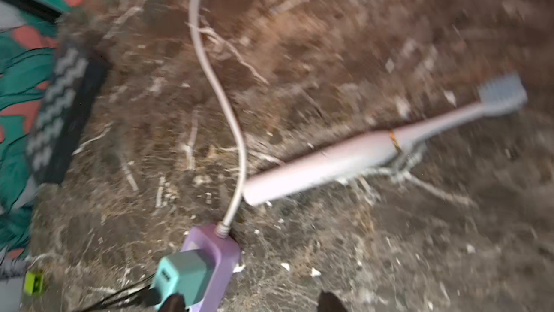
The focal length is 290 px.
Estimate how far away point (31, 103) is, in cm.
66.7
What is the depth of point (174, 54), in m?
0.404
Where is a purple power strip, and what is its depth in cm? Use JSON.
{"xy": [221, 247], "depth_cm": 27.5}
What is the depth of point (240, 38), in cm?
33.4
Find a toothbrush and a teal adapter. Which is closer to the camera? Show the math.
Toothbrush: pixel (369, 149), depth ≈ 21.5 cm
Teal adapter: pixel (184, 269), depth ≈ 24.1 cm
Depths: 21.5 < 24.1
Closer to the camera: toothbrush
